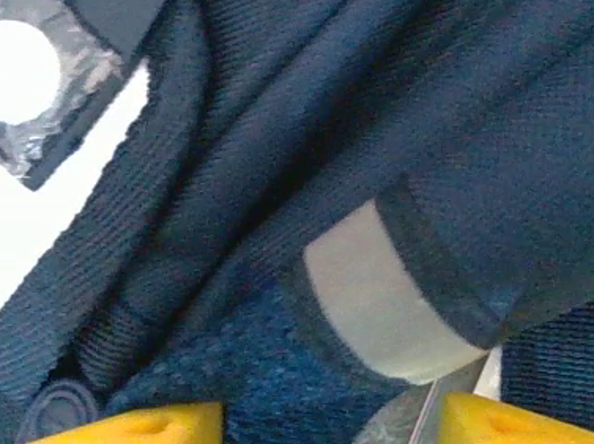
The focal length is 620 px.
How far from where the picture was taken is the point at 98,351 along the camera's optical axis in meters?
0.088

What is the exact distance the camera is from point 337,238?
0.255 feet

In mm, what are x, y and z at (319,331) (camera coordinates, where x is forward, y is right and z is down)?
(77, 3, 13)

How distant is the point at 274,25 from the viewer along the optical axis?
7.7cm

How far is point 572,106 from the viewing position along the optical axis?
0.064 m

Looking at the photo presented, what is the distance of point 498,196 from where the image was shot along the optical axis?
0.067m

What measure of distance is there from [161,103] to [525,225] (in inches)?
1.88

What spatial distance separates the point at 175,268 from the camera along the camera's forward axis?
3.36 inches

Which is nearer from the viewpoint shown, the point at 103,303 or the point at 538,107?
the point at 538,107

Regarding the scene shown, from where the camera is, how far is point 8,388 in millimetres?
90

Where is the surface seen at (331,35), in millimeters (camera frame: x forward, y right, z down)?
(74, 4, -23)

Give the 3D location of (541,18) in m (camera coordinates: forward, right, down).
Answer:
(0.067, 0.028, -0.023)

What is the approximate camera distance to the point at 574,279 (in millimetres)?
69

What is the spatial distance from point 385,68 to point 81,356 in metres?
0.058

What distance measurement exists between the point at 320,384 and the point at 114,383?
0.032 m

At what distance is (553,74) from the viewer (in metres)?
0.066

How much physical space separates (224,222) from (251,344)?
0.017 m

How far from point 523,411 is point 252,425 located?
1.43 inches

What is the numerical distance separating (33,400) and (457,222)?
0.065m
